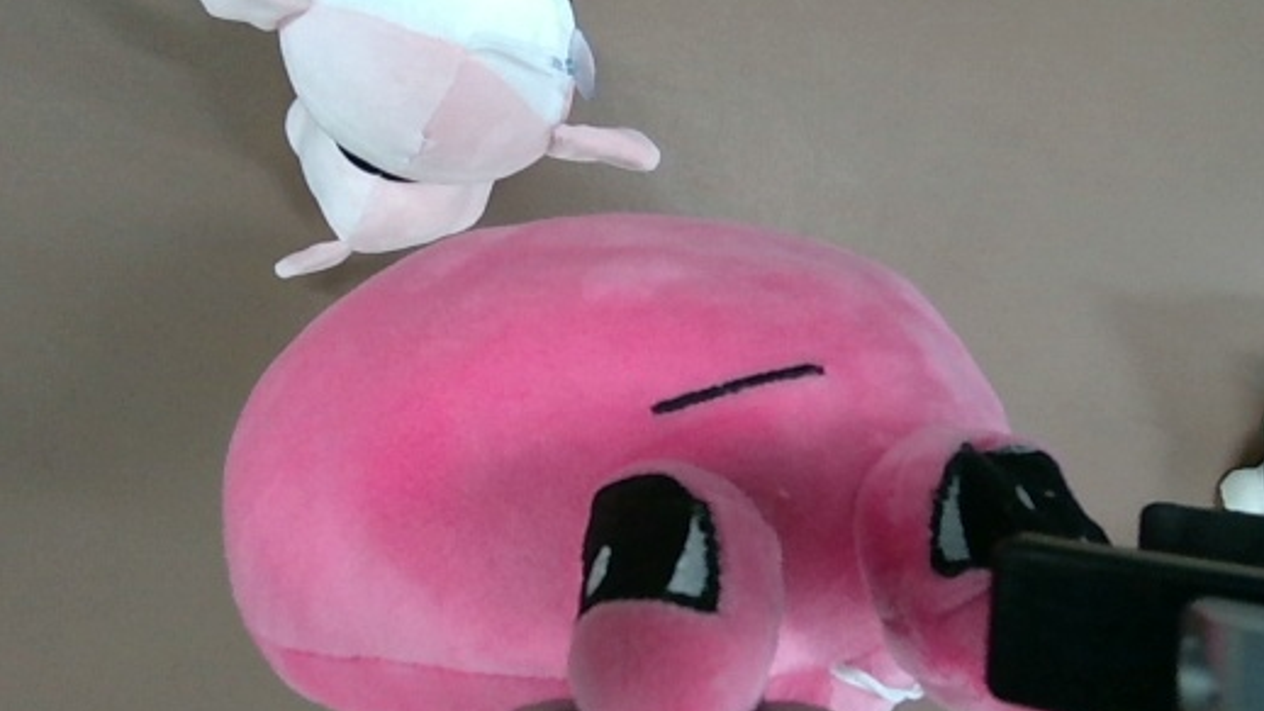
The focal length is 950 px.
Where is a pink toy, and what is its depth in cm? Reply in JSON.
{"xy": [636, 468], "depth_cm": 15.9}
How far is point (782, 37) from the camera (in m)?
0.533
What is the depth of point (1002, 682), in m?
0.130
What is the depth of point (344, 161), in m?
0.391
